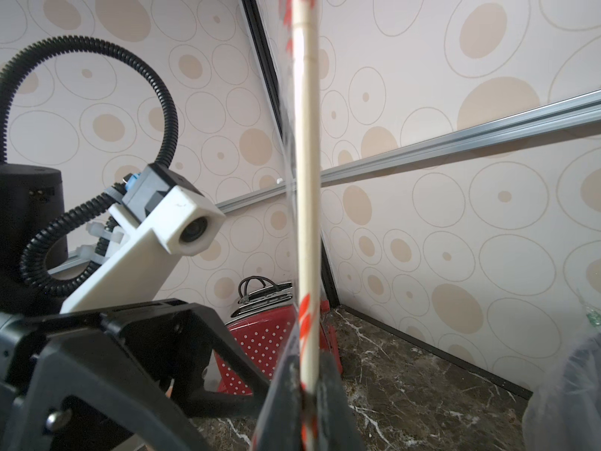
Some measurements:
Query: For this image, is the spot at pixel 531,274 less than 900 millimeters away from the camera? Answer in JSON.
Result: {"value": true}
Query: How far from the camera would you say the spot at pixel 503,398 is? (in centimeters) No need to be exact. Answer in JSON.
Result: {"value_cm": 42}
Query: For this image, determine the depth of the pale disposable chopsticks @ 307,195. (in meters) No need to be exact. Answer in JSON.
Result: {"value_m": 0.07}
